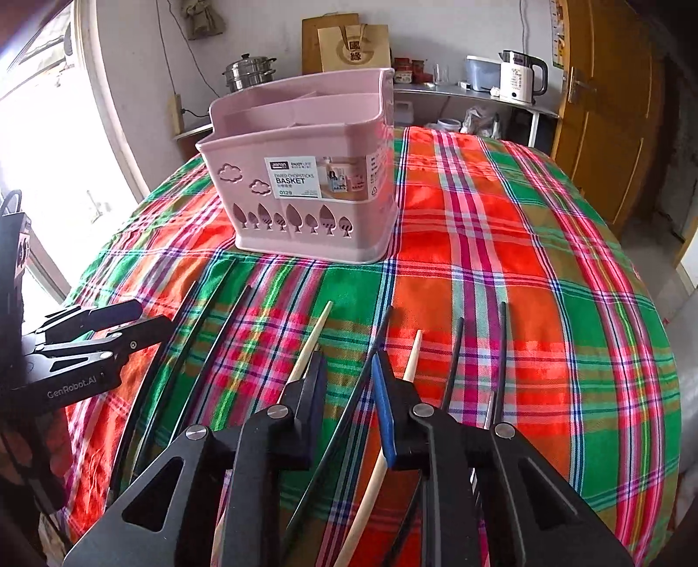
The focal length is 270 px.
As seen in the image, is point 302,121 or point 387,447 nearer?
point 387,447

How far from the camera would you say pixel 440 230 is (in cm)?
22.2

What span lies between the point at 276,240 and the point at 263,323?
0.080 m

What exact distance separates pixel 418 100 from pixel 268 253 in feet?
4.539

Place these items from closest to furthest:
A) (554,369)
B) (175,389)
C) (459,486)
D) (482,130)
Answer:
1. (459,486)
2. (554,369)
3. (175,389)
4. (482,130)

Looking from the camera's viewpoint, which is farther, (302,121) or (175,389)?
(302,121)

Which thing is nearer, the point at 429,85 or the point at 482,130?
the point at 429,85

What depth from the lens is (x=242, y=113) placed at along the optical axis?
17.9 centimetres

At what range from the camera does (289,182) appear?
0.174 m

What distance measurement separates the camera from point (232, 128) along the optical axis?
0.616 ft

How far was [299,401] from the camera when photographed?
0.274ft

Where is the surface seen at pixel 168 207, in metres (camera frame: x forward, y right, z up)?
(0.337, -0.279, 0.133)

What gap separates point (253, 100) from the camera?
0.201m

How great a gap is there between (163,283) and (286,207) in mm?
149

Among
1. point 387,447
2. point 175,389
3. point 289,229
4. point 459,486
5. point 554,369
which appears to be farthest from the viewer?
point 289,229

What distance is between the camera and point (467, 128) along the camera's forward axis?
1080 mm

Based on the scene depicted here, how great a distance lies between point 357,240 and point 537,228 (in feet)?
0.614

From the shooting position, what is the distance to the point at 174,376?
15.8cm

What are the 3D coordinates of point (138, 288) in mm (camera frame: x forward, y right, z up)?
(220, -220, 5)

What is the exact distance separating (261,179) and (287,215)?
1.39 inches

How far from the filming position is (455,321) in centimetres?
16.5

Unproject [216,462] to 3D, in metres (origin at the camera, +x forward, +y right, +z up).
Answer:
(0.061, -0.039, -0.050)

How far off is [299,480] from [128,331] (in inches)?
5.39
